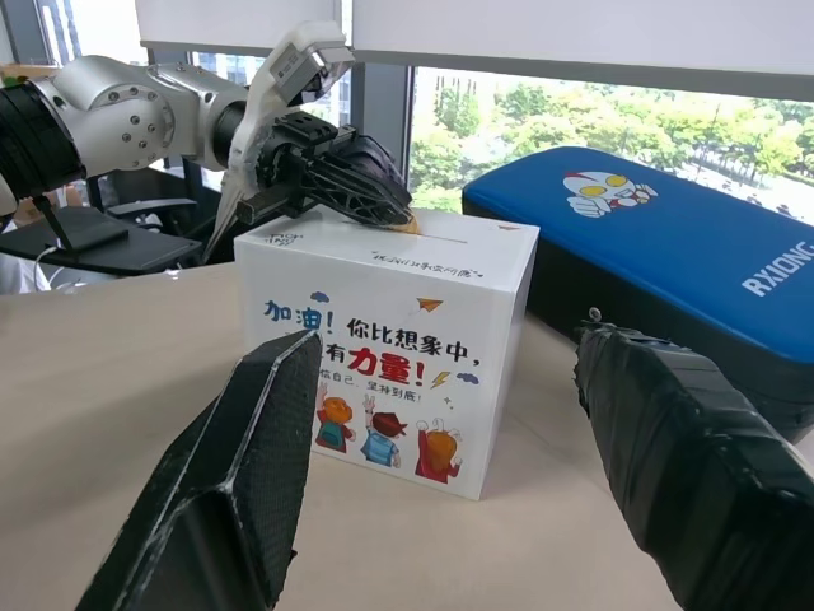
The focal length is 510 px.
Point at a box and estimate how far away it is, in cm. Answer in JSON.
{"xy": [416, 315], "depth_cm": 27.2}
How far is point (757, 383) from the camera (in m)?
0.326
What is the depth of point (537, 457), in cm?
34.5
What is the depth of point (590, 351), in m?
0.098
